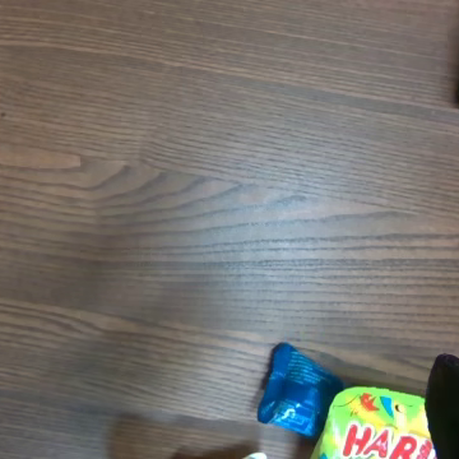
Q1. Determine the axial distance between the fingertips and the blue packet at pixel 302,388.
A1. Approx. 15.7 cm.

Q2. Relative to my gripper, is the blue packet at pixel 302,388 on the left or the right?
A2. Right.

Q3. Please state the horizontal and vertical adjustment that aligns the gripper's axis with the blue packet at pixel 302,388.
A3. 7.5 cm to the right, then 17.1 cm down.

